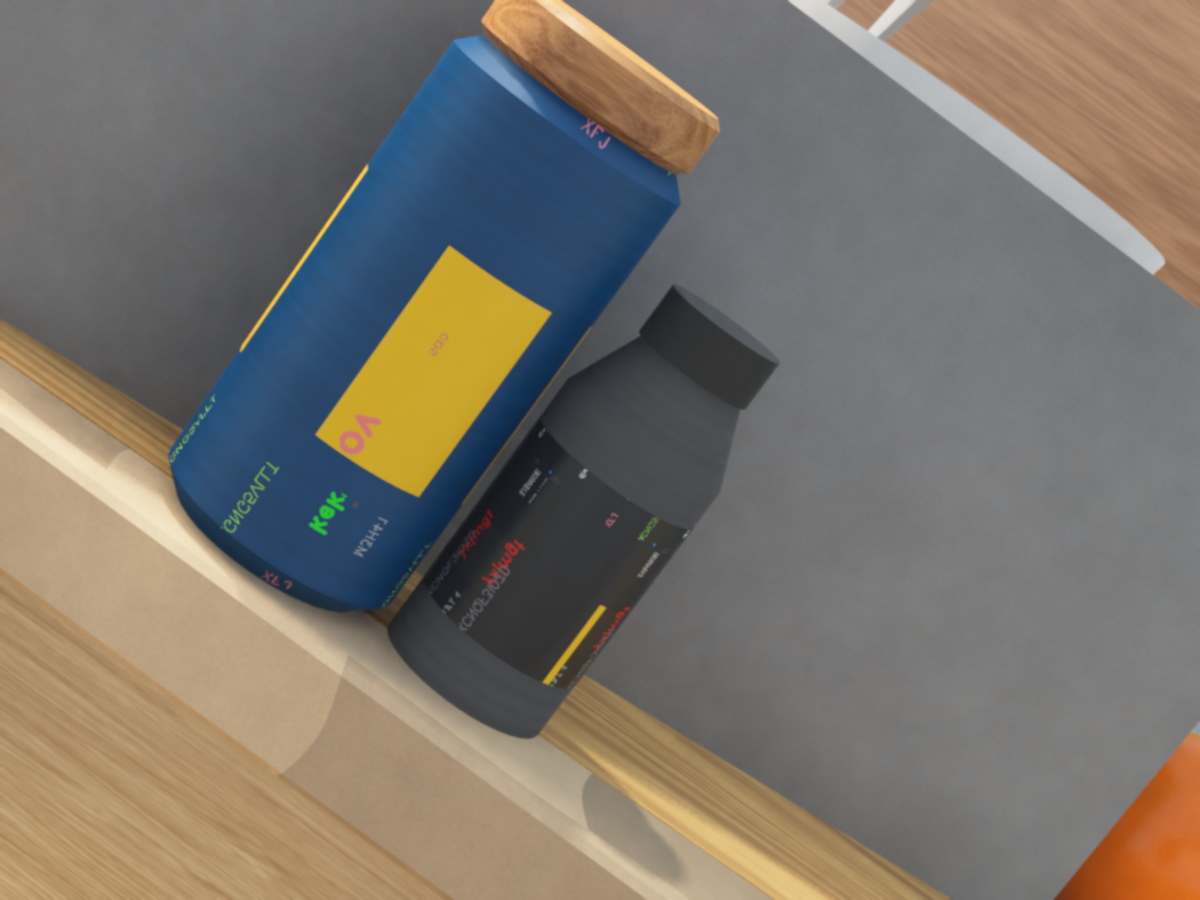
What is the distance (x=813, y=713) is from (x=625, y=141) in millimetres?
195

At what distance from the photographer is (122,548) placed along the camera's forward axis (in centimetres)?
48.3

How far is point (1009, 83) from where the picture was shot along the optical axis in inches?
122.57

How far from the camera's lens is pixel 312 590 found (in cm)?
49.3

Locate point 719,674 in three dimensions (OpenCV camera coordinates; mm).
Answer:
(32, 60, 597)

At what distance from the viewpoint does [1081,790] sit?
2.053 feet

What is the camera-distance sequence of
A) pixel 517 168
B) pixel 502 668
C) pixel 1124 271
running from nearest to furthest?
pixel 517 168 < pixel 502 668 < pixel 1124 271

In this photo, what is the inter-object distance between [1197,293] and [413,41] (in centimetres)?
270.6

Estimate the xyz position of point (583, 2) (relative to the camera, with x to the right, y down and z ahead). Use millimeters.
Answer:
(-4, -106, 535)

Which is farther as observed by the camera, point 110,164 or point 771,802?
point 771,802

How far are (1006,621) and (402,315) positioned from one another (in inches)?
8.33

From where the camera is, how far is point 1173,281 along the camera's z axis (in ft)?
10.161

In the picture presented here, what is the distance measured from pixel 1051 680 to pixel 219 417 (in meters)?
0.248

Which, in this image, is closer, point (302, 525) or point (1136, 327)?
point (302, 525)

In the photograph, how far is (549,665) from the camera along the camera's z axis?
1.658 feet

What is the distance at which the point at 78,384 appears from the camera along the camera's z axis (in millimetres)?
532

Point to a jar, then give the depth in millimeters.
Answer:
(437, 305), 476 millimeters

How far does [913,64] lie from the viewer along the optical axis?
2.004 ft
